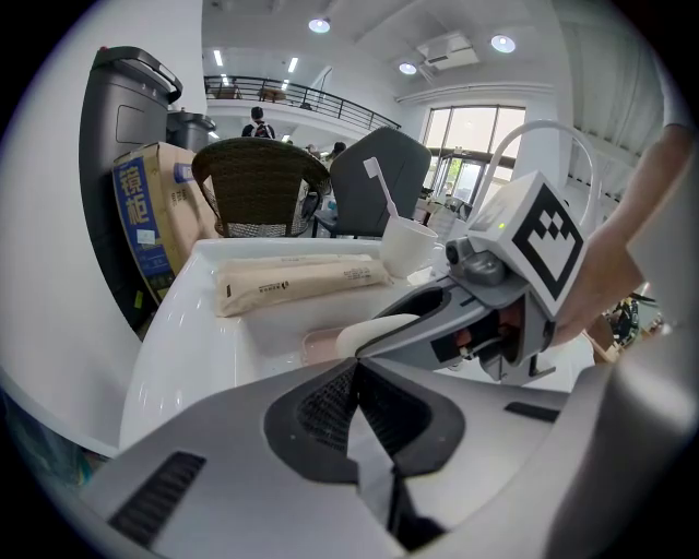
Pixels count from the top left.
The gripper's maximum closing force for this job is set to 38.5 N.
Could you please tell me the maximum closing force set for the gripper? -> 38.5 N
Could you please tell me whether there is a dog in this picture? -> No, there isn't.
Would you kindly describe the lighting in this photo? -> The scene is brightly lit, with ceiling lights on and daylight coming through large windows.
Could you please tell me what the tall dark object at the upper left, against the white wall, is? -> A dark grey trash bin
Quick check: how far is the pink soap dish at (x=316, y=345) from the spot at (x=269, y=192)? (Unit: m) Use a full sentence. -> A straight line from the pink soap dish at (x=316, y=345) to the spot at (x=269, y=192) would be 0.491m long.
